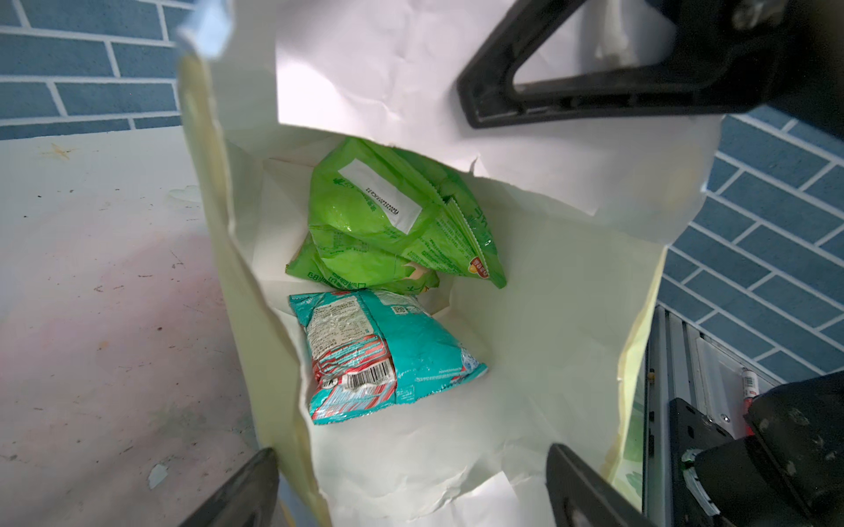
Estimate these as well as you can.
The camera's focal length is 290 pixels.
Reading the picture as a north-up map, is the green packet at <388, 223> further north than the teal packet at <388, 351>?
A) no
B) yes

B) yes

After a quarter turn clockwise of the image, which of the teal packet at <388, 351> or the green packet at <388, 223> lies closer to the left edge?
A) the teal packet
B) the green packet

A) the teal packet

